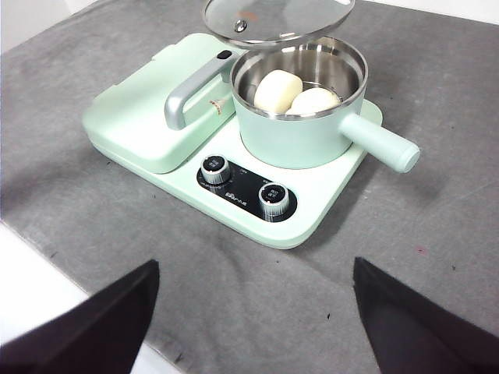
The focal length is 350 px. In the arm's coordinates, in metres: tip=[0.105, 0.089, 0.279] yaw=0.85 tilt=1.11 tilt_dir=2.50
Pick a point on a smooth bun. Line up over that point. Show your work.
Smooth bun: pixel (278, 90)
Where the gripper would land: below the picture
Error right in the picture ≈ 0.005 m
Error up in the picture ≈ 0.300 m
Picture right, in the arm's axes = (cos(yaw), sin(yaw)) = (cos(0.85), sin(0.85)) = (0.660, 0.751)
Picture up, in the arm's axes = (-sin(yaw), cos(yaw)) = (-0.751, 0.660)
Move = error right * picture right + error up * picture up = 0.005 * (0.660, 0.751) + 0.300 * (-0.751, 0.660) = (-0.222, 0.202) m
Goal = tip + move = (0.105, 0.089) + (-0.222, 0.202) = (-0.117, 0.291) m
Distance to move = sqrt((-0.222)^2 + 0.202^2) = 0.300 m
Lined up to begin with (within 0.02 m)? 0.300 >= 0.02, so no
